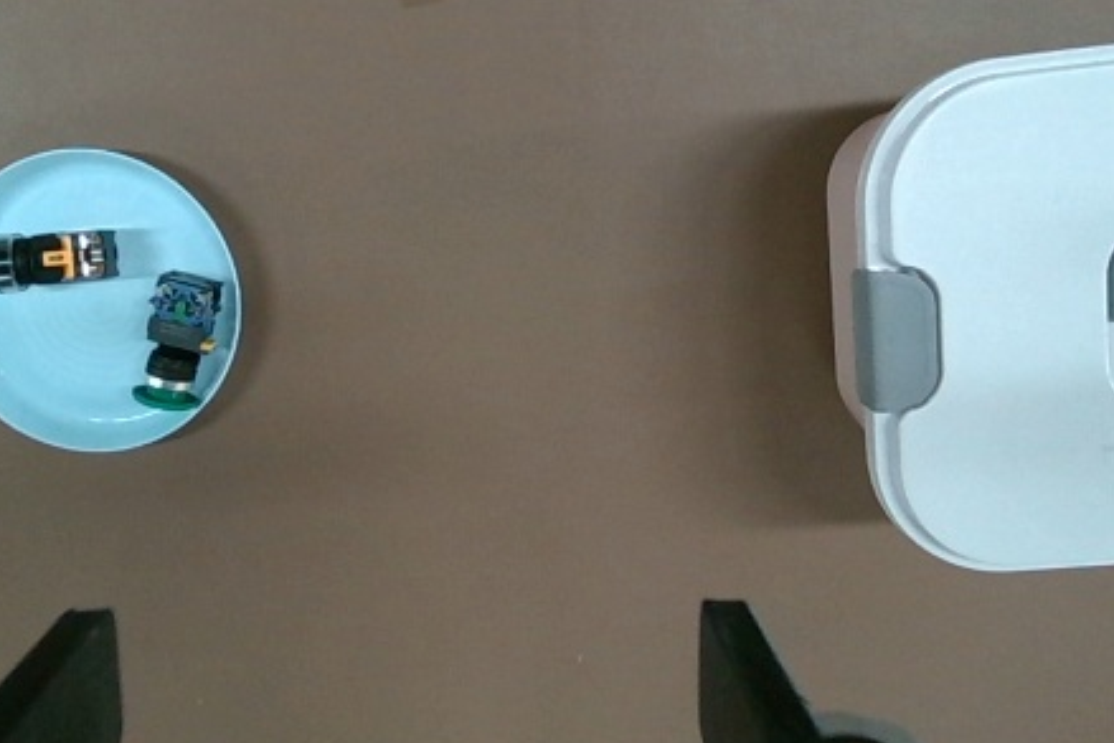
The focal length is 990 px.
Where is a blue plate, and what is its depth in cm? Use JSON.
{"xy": [41, 363], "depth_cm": 60.6}
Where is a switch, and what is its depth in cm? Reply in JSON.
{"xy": [67, 254], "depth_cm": 56.0}
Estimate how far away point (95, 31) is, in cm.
57.9
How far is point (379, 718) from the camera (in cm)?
63.4
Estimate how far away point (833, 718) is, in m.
0.599
